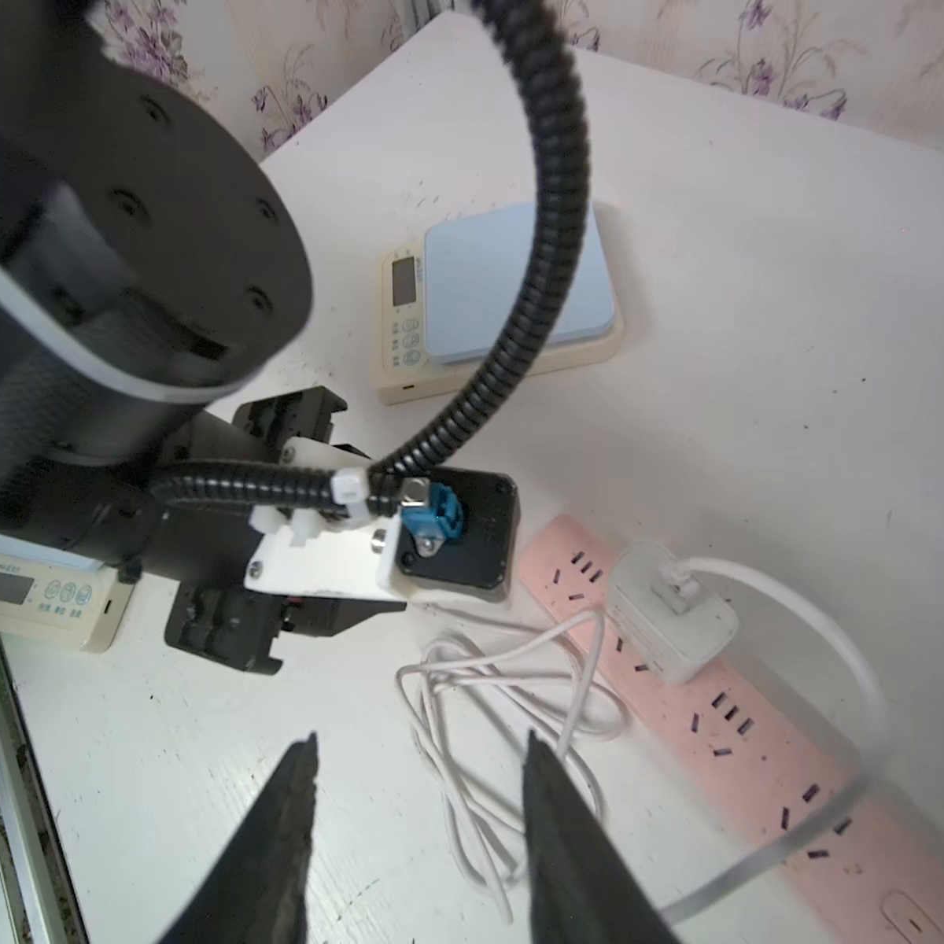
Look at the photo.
1. Which one is the hand closer to, the white adapter or the pink power strip?
the white adapter
